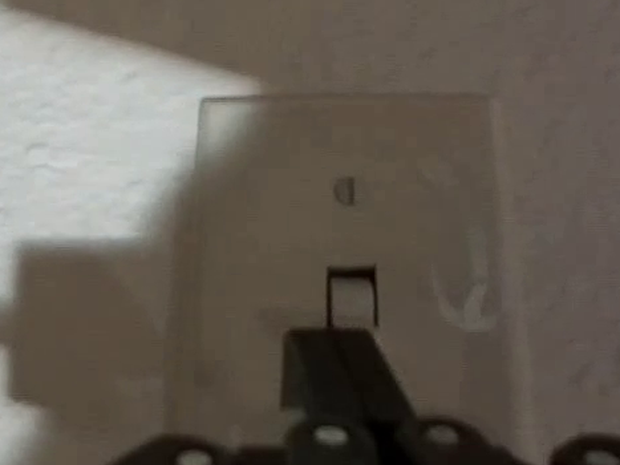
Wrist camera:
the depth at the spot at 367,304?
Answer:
approximately 8.1 inches
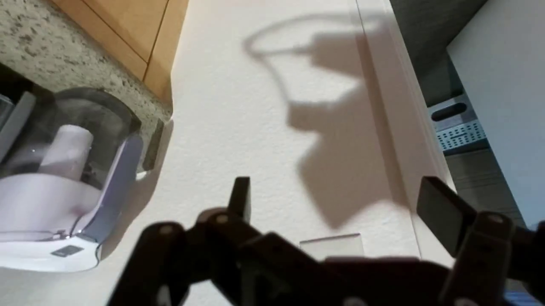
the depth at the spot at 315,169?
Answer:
approximately 15.4 inches
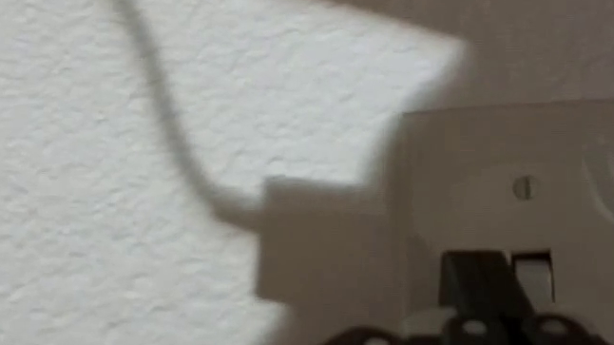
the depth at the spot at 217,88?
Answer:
approximately 9.1 inches
